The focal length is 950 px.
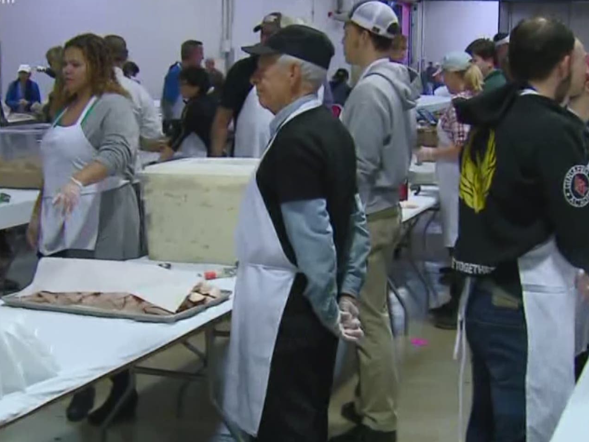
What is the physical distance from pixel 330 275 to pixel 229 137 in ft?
8.03

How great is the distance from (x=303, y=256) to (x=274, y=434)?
0.43 m

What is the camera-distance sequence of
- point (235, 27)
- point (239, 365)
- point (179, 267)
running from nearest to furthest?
point (239, 365), point (179, 267), point (235, 27)

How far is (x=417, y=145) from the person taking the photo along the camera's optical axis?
5.45 metres

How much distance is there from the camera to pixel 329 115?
2.18 meters

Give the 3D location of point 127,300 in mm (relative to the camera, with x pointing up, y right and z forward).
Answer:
(-199, -420, 2388)

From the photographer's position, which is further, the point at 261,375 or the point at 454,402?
the point at 454,402

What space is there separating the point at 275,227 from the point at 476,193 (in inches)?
17.5

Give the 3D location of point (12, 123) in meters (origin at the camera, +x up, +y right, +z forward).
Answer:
(0.55, -1.60, 5.41)

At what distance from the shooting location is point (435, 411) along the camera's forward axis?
3.55m

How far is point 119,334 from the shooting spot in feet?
7.26

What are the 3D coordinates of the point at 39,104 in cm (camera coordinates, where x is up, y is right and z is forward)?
(76, -166, 621)

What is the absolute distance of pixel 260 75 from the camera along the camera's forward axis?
219cm

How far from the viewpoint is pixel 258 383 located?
2146 millimetres

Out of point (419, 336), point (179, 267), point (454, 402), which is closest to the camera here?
point (179, 267)

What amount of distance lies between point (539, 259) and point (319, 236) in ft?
1.53

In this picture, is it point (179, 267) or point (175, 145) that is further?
point (175, 145)

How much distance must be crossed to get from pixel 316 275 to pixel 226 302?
1.70 feet

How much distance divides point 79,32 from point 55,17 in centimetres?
26

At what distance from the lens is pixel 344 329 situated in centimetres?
218

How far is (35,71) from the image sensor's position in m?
6.35

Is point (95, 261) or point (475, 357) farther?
point (95, 261)

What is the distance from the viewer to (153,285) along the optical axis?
2.48 metres
